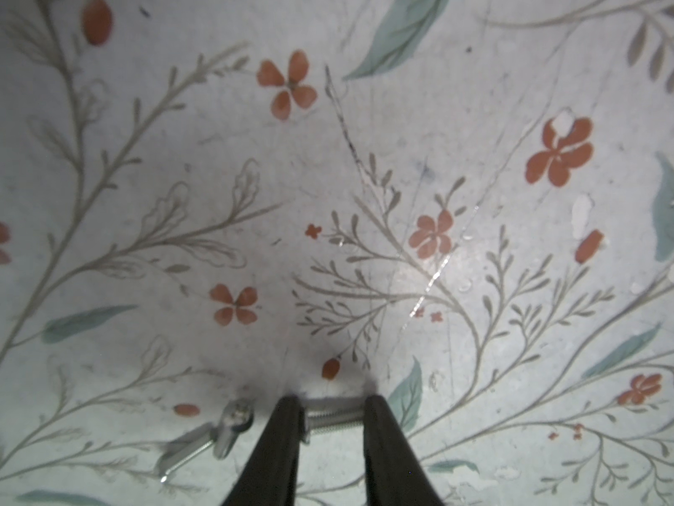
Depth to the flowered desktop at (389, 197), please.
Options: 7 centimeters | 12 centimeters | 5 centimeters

7 centimeters

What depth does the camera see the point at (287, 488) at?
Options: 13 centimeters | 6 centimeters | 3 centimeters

6 centimeters

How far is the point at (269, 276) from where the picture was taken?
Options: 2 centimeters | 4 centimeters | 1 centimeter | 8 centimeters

8 centimeters

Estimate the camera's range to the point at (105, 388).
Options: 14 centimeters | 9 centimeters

9 centimeters

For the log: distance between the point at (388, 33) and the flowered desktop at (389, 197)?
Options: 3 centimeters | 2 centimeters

3 centimeters

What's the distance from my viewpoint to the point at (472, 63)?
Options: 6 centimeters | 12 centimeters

6 centimeters

